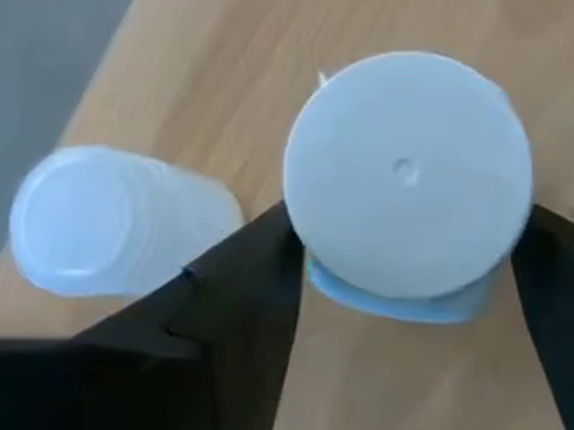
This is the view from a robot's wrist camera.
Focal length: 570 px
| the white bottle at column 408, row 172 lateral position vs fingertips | left 0.004 m |
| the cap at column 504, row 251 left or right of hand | right |
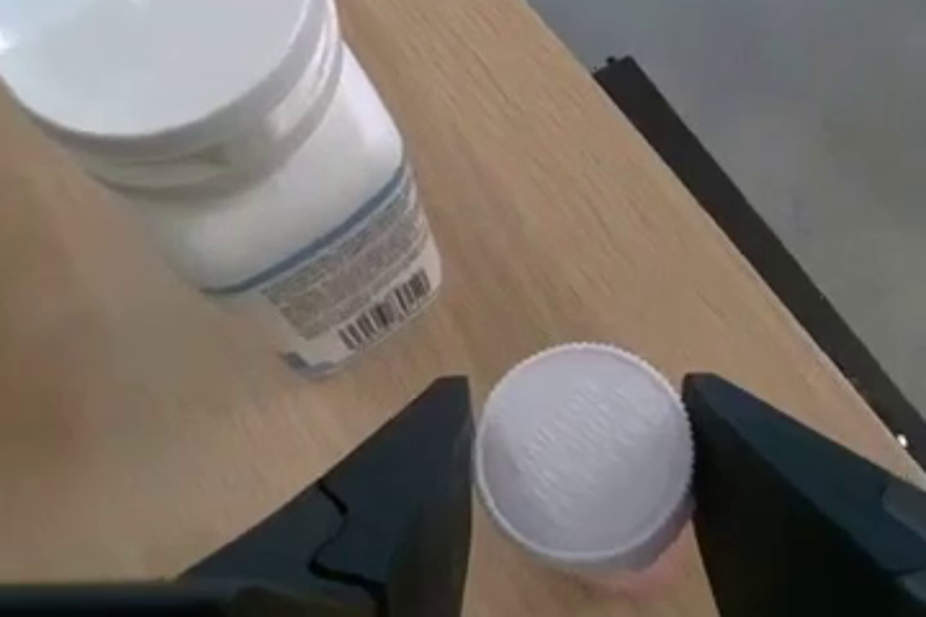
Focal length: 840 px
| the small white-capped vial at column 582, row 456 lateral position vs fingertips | left 0.002 m |
